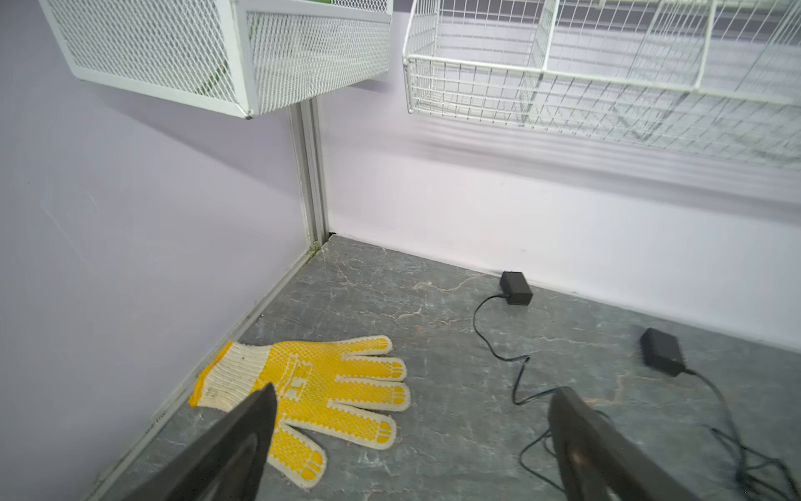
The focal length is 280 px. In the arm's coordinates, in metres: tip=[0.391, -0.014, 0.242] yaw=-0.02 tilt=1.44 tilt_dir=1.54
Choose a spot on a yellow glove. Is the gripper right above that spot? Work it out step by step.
Yellow glove: at (324, 376)
Where the gripper would land: below the picture
Gap right in the picture ≈ -0.076 m
Gap up in the picture ≈ 0.151 m
Picture right, in the arm's axes = (cos(yaw), sin(yaw)) = (cos(-0.02), sin(-0.02)) = (1.000, -0.020)
Picture up, in the arm's axes = (-sin(yaw), cos(yaw)) = (0.020, 1.000)
Move = gap right × picture right + gap up × picture up = -0.076 × (1.000, -0.020) + 0.151 × (0.020, 1.000) = (-0.073, 0.153) m
Goal = tip + move = (0.391, -0.014) + (-0.073, 0.153) = (0.318, 0.139) m
Distance to move = √((-0.073)² + 0.153²) = 0.170 m
Lined up (within 0.02 m)? 0.170 ≥ 0.02, so no
